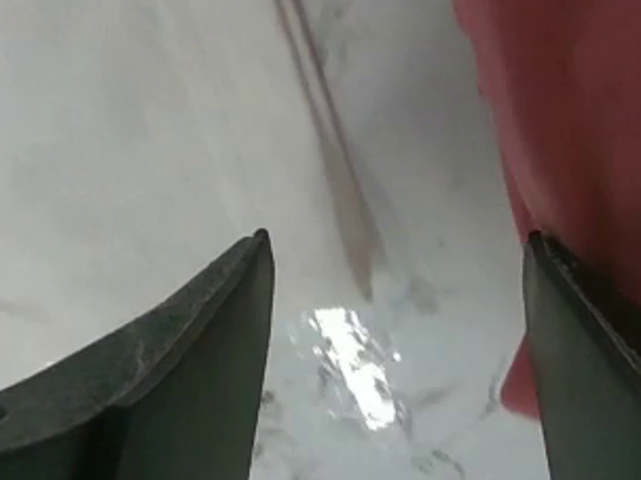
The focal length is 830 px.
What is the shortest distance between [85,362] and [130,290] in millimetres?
105

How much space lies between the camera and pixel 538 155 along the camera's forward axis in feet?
0.453

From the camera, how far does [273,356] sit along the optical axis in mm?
197

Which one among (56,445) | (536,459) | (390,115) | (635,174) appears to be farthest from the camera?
(536,459)

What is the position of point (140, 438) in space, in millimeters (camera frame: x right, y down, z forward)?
(-16, 18, 81)

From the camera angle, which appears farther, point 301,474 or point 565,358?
point 301,474

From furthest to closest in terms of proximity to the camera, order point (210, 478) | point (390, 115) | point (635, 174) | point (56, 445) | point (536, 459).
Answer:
point (536, 459) > point (390, 115) > point (635, 174) > point (210, 478) > point (56, 445)

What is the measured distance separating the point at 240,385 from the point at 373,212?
2.56 inches

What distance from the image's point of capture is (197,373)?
0.327 feet

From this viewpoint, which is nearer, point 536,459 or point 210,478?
point 210,478

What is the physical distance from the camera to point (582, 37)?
0.434ft

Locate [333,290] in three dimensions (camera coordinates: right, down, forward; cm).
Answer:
(0.3, 1.1, 18.8)

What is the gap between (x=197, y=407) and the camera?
0.100 metres

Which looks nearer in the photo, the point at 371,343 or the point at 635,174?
the point at 635,174

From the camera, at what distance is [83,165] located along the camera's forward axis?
0.190 metres

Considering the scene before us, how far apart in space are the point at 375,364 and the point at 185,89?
7.5 centimetres

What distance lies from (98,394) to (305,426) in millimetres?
121

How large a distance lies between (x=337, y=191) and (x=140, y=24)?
0.180 ft

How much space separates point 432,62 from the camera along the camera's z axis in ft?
0.541

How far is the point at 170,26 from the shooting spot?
174 mm

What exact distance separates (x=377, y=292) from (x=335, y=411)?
32mm

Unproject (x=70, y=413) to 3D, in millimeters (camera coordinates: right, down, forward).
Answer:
(-22, 15, 80)

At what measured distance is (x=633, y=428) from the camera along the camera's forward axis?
7.9cm
